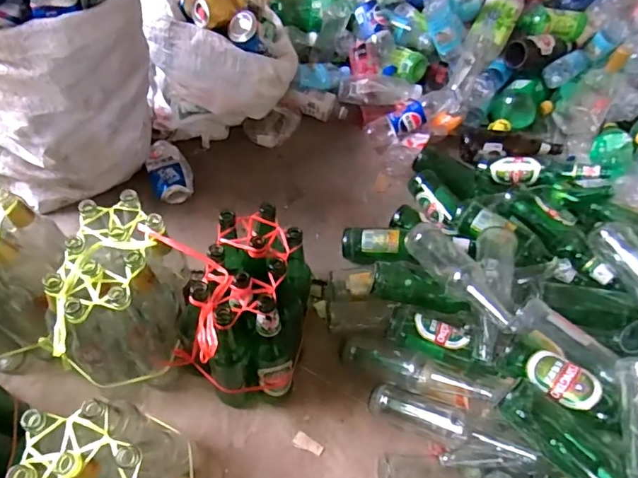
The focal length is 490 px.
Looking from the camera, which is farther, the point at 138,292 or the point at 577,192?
the point at 577,192

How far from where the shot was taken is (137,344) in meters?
0.735

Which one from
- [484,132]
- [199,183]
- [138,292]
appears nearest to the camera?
[138,292]

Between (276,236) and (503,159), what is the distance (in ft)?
2.054

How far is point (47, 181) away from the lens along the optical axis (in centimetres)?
91.7

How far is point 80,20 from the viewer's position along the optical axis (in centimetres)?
67.2

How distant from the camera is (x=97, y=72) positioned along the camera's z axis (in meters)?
0.757

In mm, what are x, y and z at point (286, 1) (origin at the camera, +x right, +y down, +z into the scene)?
(-86, -586, 1273)

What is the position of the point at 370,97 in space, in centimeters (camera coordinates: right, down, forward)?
(12.2, -34.9, 127.7)

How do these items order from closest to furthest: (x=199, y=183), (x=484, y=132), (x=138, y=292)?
1. (x=138, y=292)
2. (x=199, y=183)
3. (x=484, y=132)

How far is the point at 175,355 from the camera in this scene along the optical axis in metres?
0.792

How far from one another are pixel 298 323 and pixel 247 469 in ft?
0.841

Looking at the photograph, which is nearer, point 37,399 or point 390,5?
point 37,399

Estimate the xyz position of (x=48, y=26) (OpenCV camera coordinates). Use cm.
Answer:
(-36.9, -28.8, 65.6)

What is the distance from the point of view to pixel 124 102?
865 millimetres

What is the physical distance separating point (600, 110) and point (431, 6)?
1.484ft

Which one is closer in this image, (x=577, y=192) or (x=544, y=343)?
(x=544, y=343)

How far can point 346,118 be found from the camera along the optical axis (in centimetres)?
122.9

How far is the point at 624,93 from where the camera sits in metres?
1.254

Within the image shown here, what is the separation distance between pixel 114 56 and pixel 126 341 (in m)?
0.449

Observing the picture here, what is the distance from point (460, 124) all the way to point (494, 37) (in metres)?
0.220

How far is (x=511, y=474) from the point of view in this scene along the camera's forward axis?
0.754 m

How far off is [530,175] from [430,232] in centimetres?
32.7
